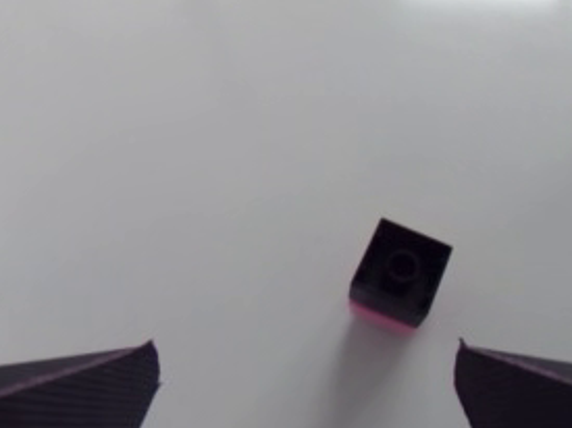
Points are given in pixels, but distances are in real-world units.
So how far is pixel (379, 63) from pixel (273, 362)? 20.4 cm.
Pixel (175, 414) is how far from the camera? 23.4 cm.
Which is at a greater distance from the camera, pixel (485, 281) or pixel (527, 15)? Pixel (527, 15).
